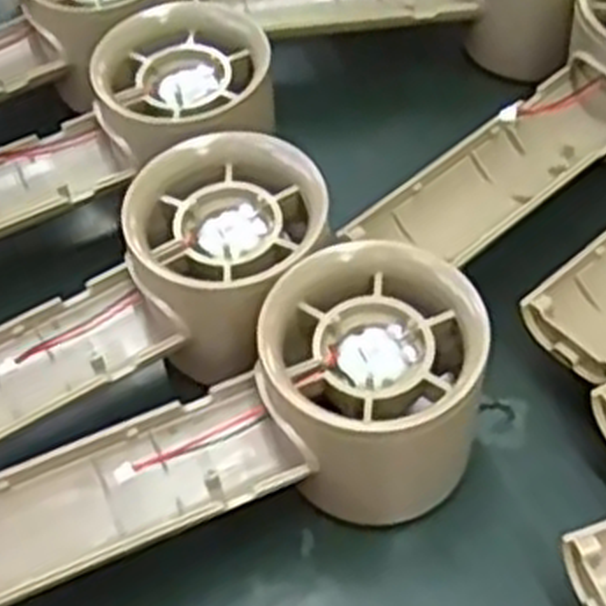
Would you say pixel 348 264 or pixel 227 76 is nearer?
pixel 348 264

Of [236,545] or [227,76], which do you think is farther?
[227,76]

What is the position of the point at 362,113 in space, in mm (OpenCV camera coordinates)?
(24, -77, 422)

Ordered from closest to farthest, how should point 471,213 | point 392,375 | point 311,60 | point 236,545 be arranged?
point 392,375 → point 236,545 → point 471,213 → point 311,60

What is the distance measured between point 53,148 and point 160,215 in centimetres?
6.6

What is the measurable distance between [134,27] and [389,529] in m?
0.179

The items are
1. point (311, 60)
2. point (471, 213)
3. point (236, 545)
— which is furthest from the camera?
point (311, 60)

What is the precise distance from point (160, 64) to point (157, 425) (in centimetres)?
12.7

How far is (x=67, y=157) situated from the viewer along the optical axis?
345 millimetres

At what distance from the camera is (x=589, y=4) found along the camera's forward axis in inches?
13.16

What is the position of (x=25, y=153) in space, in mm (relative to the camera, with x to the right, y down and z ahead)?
(-92, -49, 341)

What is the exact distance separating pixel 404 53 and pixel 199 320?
0.177 m

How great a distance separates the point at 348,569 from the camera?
0.939 feet

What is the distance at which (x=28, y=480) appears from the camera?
0.898 feet

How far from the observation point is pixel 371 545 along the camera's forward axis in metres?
0.290

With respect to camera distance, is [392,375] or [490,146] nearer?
[392,375]

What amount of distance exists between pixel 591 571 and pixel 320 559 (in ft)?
0.239

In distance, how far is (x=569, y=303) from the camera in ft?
0.981

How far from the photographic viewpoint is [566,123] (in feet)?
1.115

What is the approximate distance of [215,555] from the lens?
29.3 centimetres

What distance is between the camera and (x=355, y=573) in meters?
0.286

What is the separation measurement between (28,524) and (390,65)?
0.235 meters

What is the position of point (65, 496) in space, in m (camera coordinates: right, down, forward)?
(-0.061, 0.050, 0.274)
